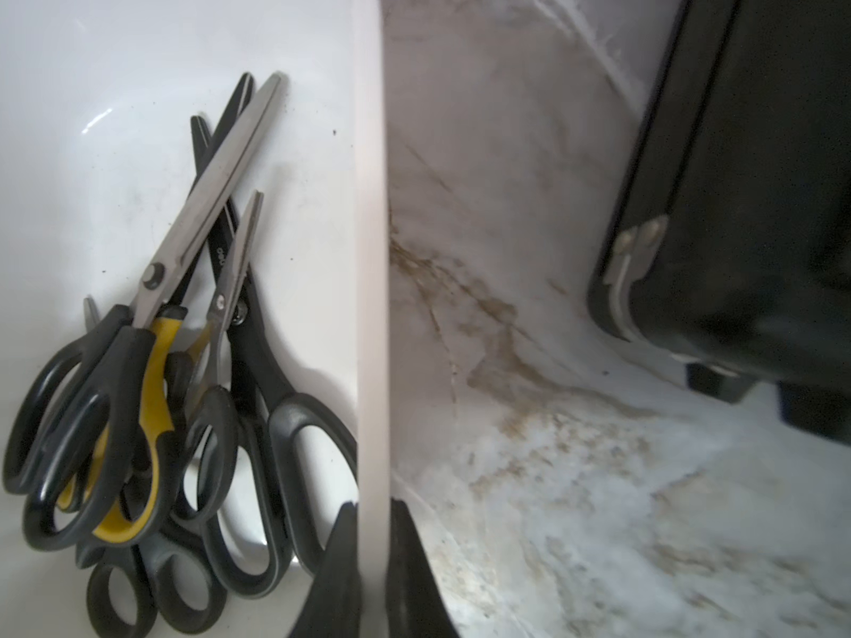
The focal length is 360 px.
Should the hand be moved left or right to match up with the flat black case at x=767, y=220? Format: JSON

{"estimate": "right"}

